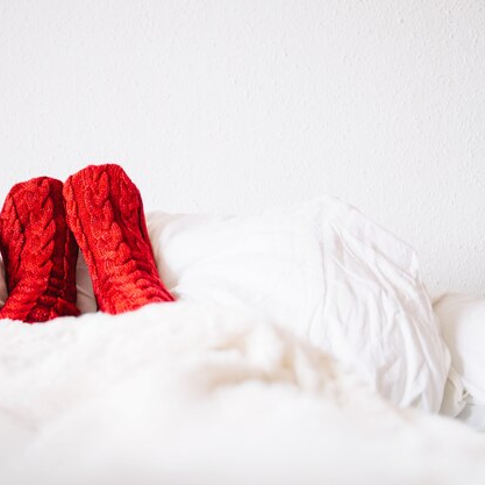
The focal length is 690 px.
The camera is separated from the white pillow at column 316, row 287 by 31.7 inches.
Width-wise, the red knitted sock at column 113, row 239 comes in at 3.9 inches.
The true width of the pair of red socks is 8.3 inches.
